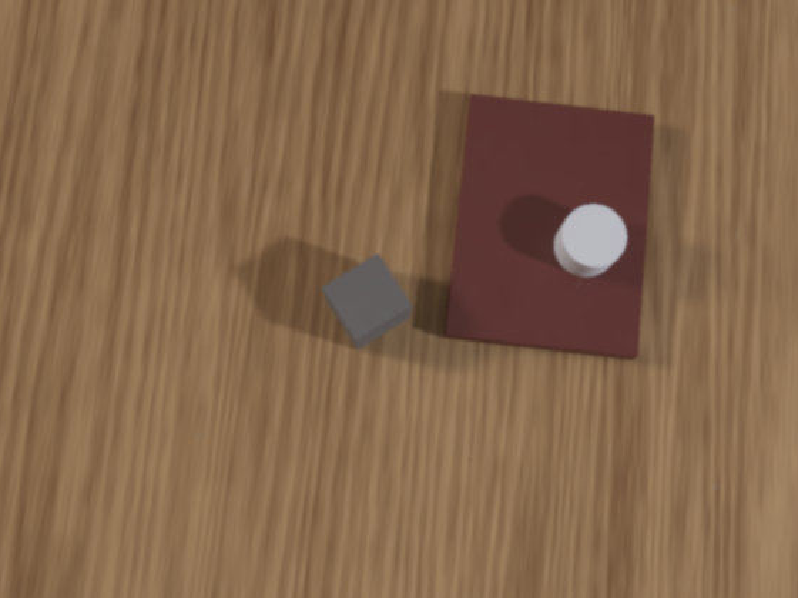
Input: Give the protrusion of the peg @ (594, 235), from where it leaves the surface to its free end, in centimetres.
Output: 2.6 cm.
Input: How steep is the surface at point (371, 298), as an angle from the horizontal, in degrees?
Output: 0°.
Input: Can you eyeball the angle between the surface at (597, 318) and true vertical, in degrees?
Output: 90°.
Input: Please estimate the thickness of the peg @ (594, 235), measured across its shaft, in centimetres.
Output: 4.0 cm.
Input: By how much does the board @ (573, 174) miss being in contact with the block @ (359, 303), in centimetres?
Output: 2.3 cm.
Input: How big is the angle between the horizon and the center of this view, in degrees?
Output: 78°.
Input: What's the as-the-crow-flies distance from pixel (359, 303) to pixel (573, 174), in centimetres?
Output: 17.0 cm.
